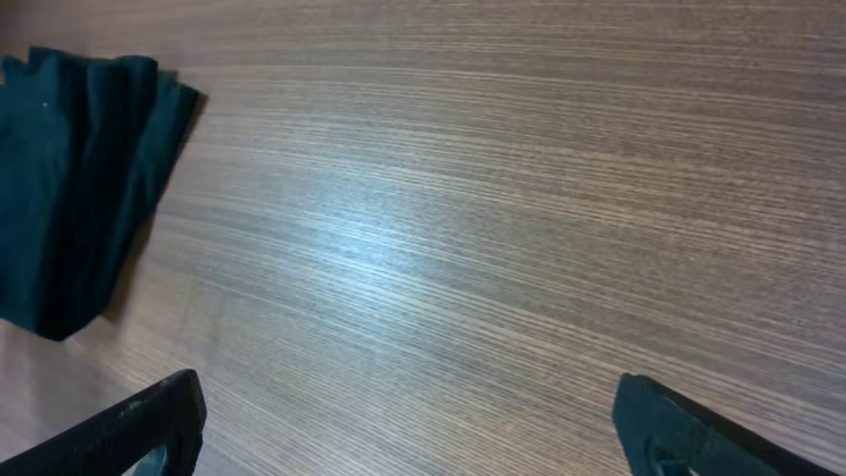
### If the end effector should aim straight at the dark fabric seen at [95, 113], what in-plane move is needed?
left 291 mm, then up 14 mm

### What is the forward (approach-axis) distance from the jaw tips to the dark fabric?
316 mm

